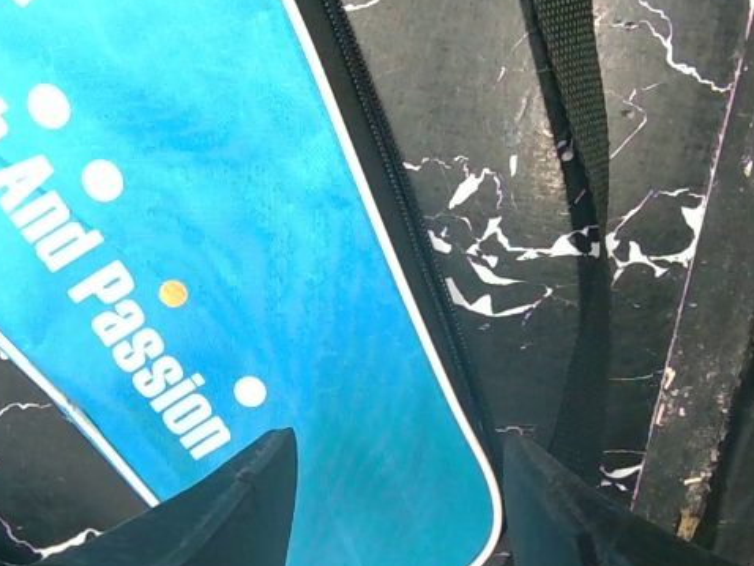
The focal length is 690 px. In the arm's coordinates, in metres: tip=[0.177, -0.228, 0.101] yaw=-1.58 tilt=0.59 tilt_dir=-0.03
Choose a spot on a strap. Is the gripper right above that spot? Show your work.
Strap: pixel (551, 26)
Spot straight below the gripper: (396, 359)
Offset right in the picture ≈ 0.045 m
Offset up in the picture ≈ 0.098 m
Picture right, in the arm's axes = (cos(yaw), sin(yaw)) = (cos(-1.58), sin(-1.58)) = (-0.009, -1.000)
Picture up, in the arm's axes = (-sin(yaw), cos(yaw)) = (1.000, -0.009)
Move = offset right × picture right + offset up × picture up = 0.045 × (-0.009, -1.000) + 0.098 × (1.000, -0.009) = (0.098, -0.046) m
Target = tip + move = (0.177, -0.228) + (0.098, -0.046) = (0.275, -0.274) m
Length of the move = √(0.098² + (-0.046)²) = 0.108 m
Lined up (within 0.02 m)? 0.108 ≥ 0.02, so no
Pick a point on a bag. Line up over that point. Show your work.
Bag: pixel (106, 147)
Spot straight below the gripper: (396, 359)
Offset right in the picture ≈ -0.085 m
Offset up in the picture ≈ 0.063 m
Picture right, in the arm's axes = (cos(yaw), sin(yaw)) = (cos(-1.58), sin(-1.58)) = (-0.009, -1.000)
Picture up, in the arm's axes = (-sin(yaw), cos(yaw)) = (1.000, -0.009)
Move = offset right × picture right + offset up × picture up = -0.085 × (-0.009, -1.000) + 0.063 × (1.000, -0.009) = (0.064, 0.084) m
Target = tip + move = (0.177, -0.228) + (0.064, 0.084) = (0.241, -0.144) m
Length of the move = √(0.064² + 0.084²) = 0.106 m
Already lined up (within 0.02 m)? 0.106 ≥ 0.02, so no
